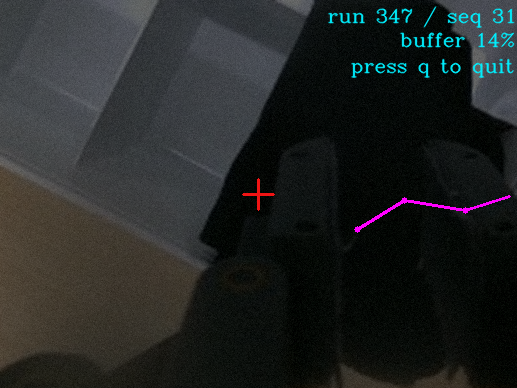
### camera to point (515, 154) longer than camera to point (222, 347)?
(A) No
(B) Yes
B

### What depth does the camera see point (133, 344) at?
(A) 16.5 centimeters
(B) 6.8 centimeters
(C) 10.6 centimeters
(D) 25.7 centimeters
D

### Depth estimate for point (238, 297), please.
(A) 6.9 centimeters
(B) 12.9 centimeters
A

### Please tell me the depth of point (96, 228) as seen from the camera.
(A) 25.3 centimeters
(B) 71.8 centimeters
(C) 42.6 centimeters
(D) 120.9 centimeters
A

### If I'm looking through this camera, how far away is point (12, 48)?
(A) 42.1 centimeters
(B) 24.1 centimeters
B

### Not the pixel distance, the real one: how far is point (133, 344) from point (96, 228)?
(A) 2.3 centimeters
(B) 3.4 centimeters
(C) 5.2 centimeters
C

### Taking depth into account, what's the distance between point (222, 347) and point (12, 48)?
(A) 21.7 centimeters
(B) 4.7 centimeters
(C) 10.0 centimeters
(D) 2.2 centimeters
A

